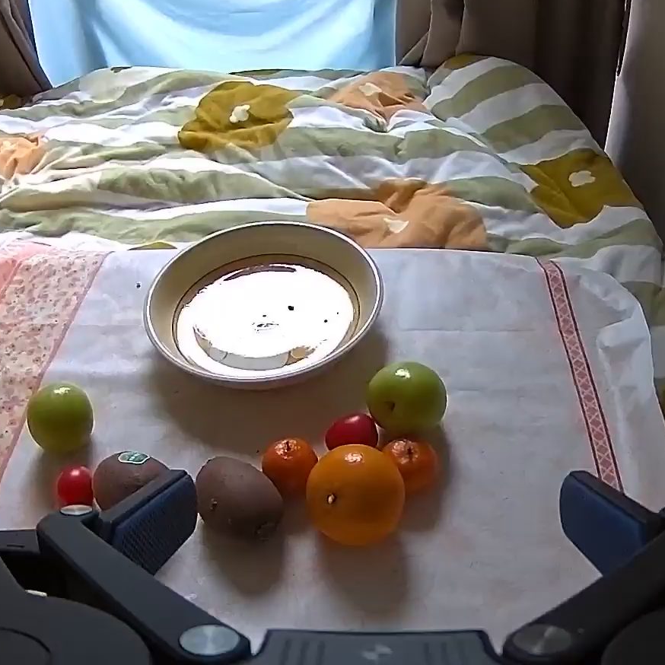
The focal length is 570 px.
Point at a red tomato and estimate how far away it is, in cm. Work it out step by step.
Position in the image: (355, 427)
Edge pixels: (326, 431), (376, 429)
Apparent span = √((376 - 326)² + (431 - 429)²) = 50 px
Actual span ≈ 3.5 cm
Distance = focal length × actual span / apparent span = 570 × 3.5 / 50 = 39.9 cm
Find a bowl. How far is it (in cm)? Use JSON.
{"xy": [258, 304], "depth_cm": 49.3}
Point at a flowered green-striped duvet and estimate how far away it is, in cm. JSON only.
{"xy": [469, 153], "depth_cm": 98.7}
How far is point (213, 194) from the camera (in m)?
0.96
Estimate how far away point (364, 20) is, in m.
1.47
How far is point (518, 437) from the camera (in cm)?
40.5
